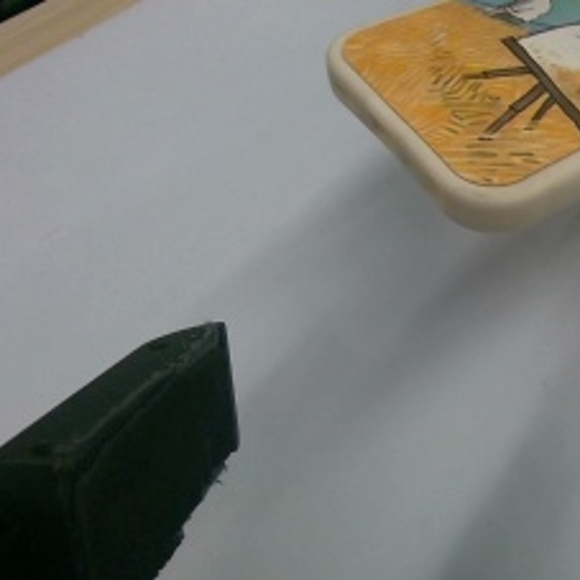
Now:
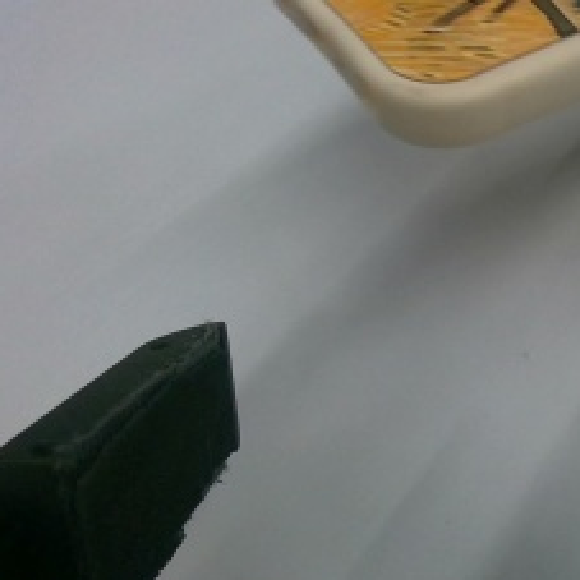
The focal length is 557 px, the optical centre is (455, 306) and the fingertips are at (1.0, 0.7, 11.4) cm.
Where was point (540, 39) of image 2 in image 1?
[572, 145]
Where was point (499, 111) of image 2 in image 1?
[544, 206]
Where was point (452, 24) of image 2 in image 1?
[500, 131]
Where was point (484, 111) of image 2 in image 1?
[532, 207]
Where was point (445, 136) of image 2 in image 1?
[500, 226]
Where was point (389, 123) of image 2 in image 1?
[452, 214]
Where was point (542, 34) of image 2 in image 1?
[573, 140]
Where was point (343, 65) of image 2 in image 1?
[410, 163]
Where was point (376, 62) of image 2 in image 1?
[443, 167]
